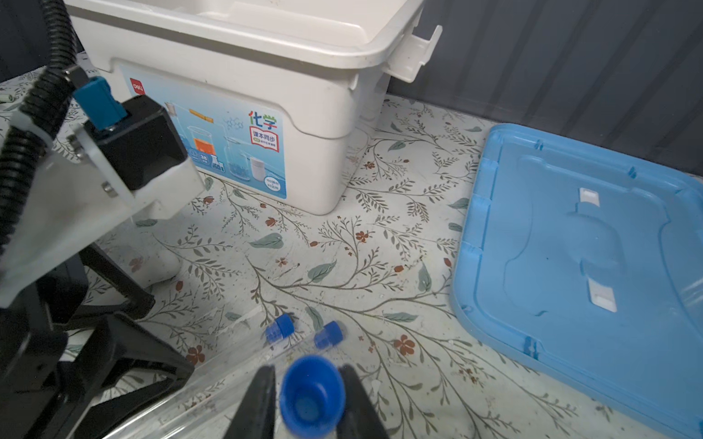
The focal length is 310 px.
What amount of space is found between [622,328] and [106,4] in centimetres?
48.4

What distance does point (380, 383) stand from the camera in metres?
0.23

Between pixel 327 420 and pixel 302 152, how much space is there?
0.22m

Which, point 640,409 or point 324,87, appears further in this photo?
point 640,409

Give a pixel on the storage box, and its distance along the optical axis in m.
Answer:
(312, 49), 0.187 m

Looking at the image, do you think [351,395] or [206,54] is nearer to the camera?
[351,395]

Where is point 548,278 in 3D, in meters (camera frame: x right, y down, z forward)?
(0.178, 0.050, 0.316)

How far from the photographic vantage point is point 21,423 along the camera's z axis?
97 millimetres

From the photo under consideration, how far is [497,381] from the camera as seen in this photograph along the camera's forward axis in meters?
0.25

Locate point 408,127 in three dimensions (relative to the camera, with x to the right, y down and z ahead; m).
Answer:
(0.081, -0.130, 0.472)

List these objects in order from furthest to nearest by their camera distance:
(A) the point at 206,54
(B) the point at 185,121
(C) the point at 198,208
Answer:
1. (C) the point at 198,208
2. (B) the point at 185,121
3. (A) the point at 206,54

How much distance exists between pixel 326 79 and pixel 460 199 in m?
0.23

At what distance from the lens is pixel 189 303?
247 millimetres

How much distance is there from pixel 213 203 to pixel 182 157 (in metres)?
0.20

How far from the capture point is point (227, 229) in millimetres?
302

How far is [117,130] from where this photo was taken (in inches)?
4.40

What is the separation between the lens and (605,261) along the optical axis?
1.112 feet

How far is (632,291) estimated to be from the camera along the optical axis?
1.051ft
